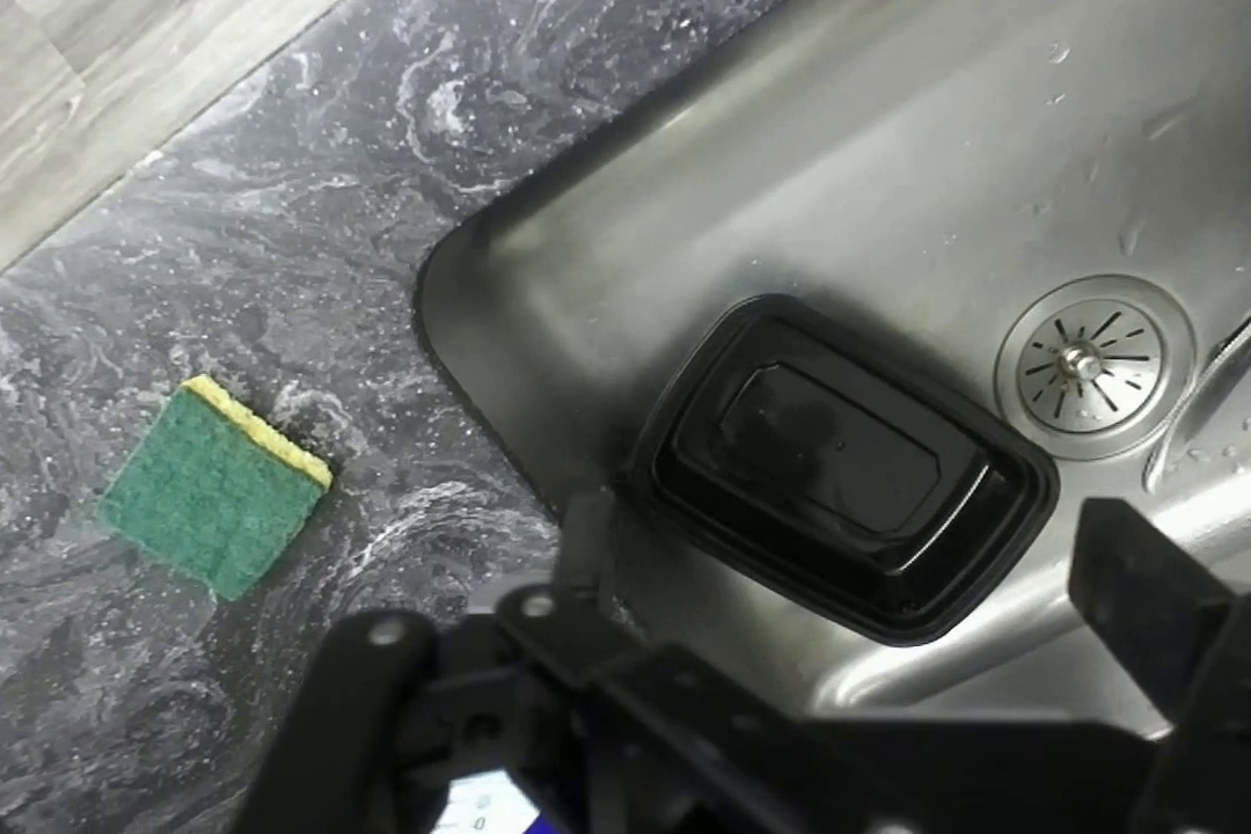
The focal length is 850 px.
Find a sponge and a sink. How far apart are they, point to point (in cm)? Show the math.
Sponge: pixel (216, 498), depth ≈ 35.8 cm
Sink: pixel (855, 196), depth ≈ 47.6 cm
Difference in the image plane ≈ 33.2 cm
Depth difference = 47.6 - 35.8 = 11.8 cm
Total distance = √(difference in the image plane² + depth difference²) = √(33.2² + 11.8²) = 35.2 cm
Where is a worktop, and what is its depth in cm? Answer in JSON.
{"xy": [311, 196], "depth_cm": 32.6}
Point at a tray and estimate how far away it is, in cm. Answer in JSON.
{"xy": [836, 445], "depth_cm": 50.9}
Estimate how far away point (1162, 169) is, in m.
0.461
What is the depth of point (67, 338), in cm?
34.8
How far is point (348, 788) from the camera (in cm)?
8.1
